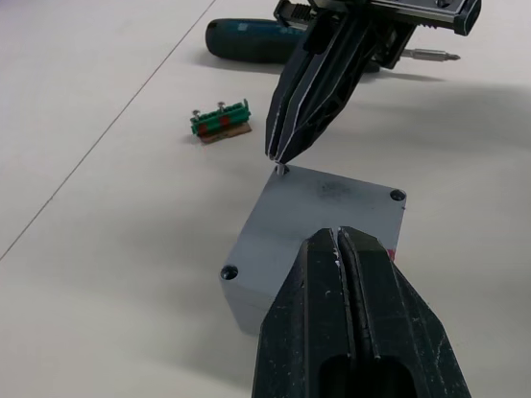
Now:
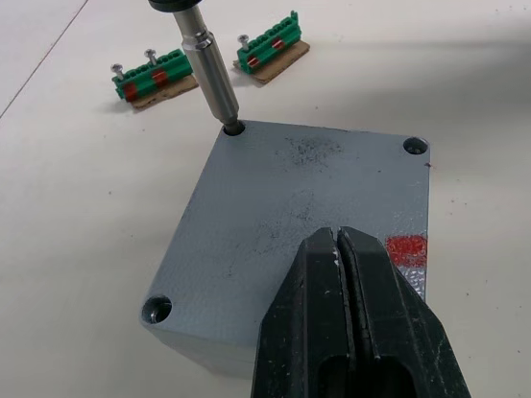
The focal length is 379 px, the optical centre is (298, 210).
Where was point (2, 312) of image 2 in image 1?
[96, 277]
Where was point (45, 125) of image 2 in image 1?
[134, 146]
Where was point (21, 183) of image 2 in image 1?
[114, 188]
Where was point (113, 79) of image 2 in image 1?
[191, 119]
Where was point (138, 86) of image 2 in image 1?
[208, 126]
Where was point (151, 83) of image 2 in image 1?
[217, 126]
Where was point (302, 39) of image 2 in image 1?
hidden
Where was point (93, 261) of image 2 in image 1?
[162, 251]
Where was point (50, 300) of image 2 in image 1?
[129, 274]
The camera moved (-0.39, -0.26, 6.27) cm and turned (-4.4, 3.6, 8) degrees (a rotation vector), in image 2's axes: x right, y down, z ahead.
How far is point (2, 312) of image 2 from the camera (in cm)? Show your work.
In image 1: (96, 277)
Lens distortion: too large to triangulate
Estimated depth ~ 16.0 cm
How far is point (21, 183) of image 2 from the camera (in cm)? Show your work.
In image 1: (114, 188)
Lens distortion: small
Without the rotation = (114, 188) rotated by (4.4, -3.6, -8) degrees = (79, 186)
Shift in x = 79 - 21 = 58 px
Pixels from centre = 79 - 298 = -219 px
Depth = (focal length * move right - pixels from centre * move ahead) / shift = (379 * (-0.39) - (-219) * 6.27) / 58 = (-147.81 - (-1373.13)) / 58 = 1225.32 / 58 = 21.1 cm
